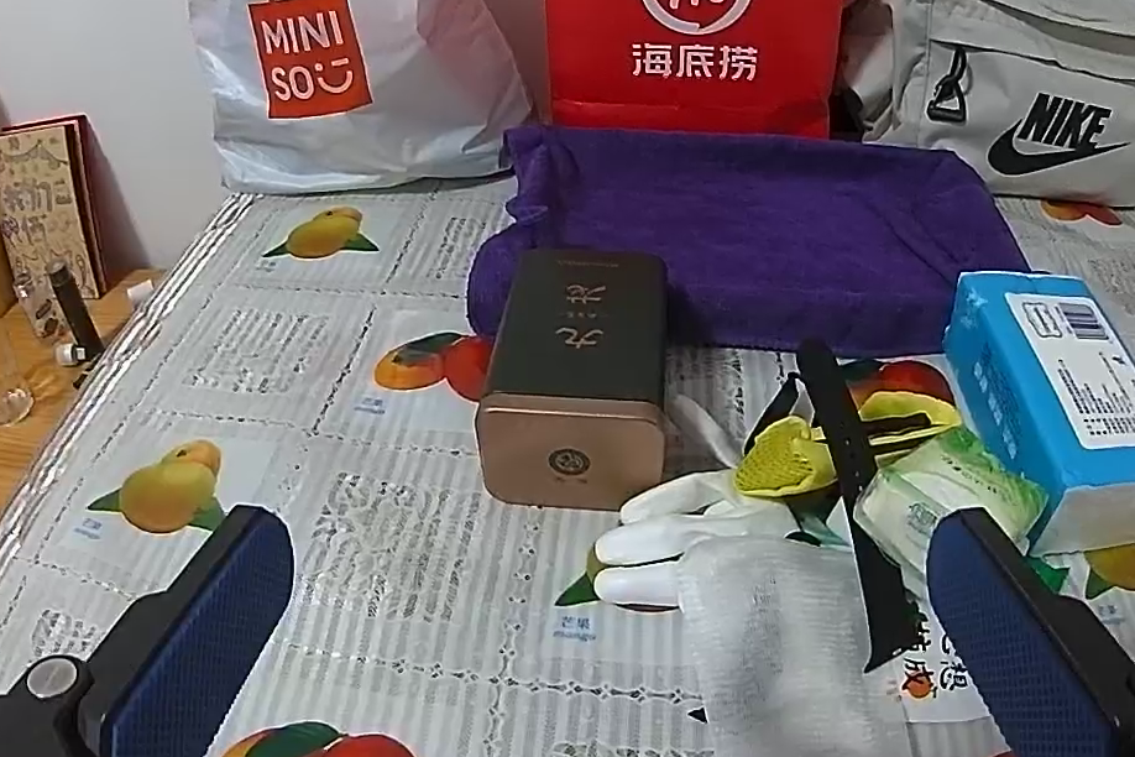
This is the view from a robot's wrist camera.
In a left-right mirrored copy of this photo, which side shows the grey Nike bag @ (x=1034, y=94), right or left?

Left

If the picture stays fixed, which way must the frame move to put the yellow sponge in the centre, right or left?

Right

